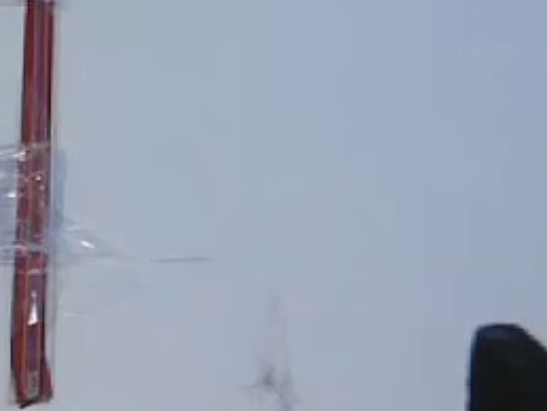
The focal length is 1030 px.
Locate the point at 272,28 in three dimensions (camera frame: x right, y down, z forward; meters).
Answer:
(0.000, -0.060, 0.350)

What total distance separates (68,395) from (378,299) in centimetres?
9.1

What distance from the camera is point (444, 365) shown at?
296mm

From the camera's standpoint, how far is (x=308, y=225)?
1.021 ft

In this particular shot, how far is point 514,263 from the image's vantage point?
31.5 cm

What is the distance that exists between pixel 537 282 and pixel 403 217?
1.68 inches

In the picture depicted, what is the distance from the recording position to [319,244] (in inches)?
12.15

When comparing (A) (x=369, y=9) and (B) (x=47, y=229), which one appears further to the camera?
(A) (x=369, y=9)

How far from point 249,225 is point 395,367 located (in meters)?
0.06

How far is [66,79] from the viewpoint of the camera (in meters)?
0.33

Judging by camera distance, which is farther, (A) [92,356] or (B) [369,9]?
(B) [369,9]

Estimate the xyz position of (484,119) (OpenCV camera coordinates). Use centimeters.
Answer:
(6.9, -2.8, 34.0)

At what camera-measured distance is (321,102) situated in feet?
1.10

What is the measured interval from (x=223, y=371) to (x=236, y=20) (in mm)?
126

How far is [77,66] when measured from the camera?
331 millimetres

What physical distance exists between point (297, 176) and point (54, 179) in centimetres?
7.4

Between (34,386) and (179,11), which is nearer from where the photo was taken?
(34,386)

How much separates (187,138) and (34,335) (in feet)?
0.26

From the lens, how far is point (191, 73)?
1.097ft

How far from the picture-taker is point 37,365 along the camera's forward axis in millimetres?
279

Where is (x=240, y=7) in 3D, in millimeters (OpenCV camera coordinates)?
(-11, -69, 353)
